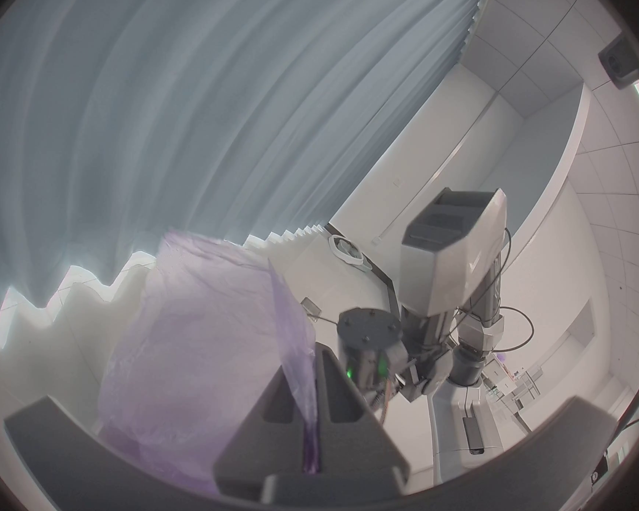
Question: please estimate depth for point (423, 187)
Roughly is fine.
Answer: 1.9 m

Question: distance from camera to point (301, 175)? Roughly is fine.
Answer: 0.9 m

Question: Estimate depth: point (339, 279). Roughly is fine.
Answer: 1.5 m

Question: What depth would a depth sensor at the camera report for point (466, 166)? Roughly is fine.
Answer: 1.7 m

